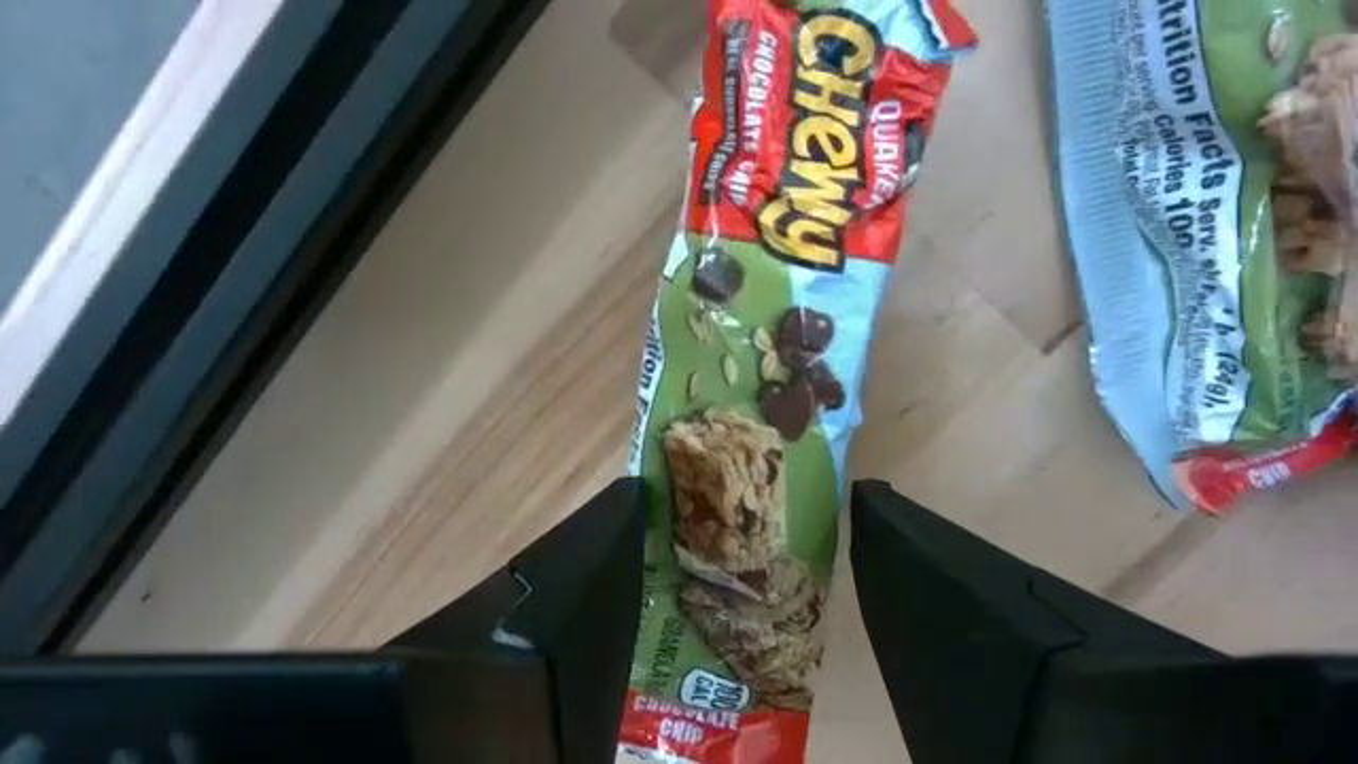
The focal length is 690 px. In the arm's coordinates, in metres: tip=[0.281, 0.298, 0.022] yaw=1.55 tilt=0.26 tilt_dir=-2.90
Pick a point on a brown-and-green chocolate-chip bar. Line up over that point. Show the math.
Brown-and-green chocolate-chip bar: at (743, 425)
Spot straight below the gripper: (748, 508)
Error right in the picture ≈ 0.000 m
Error up in the picture ≈ 0.015 m
Picture right, in the arm's axes = (cos(yaw), sin(yaw)) = (cos(1.55), sin(1.55)) = (0.021, 1.000)
Picture up, in the arm's axes = (-sin(yaw), cos(yaw)) = (-1.000, 0.021)
Move = error right × picture right + error up × picture up = 0.000 × (0.021, 1.000) + 0.015 × (-1.000, 0.021) = (-0.015, 0.000) m
Goal = tip + move = (0.281, 0.298) + (-0.015, 0.000) = (0.266, 0.298) m
Distance to move = √((-0.015)² + 0.000²) = 0.015 m
Already lined up (within 0.02 m)? 0.015 < 0.02, so yes
